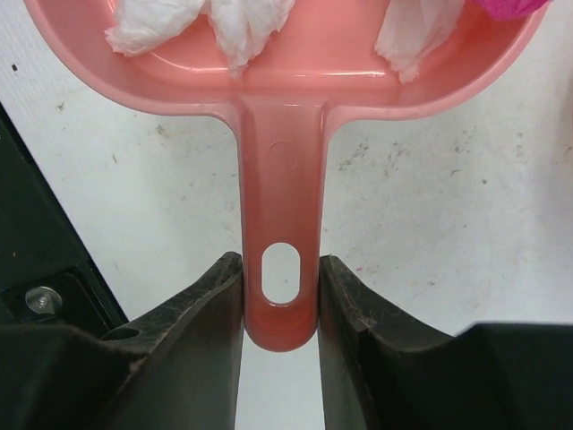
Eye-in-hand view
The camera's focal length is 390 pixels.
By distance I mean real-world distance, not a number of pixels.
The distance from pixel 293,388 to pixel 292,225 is 0.342 metres.
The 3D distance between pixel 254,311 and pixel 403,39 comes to 0.098 metres.
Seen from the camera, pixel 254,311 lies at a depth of 0.129 metres.
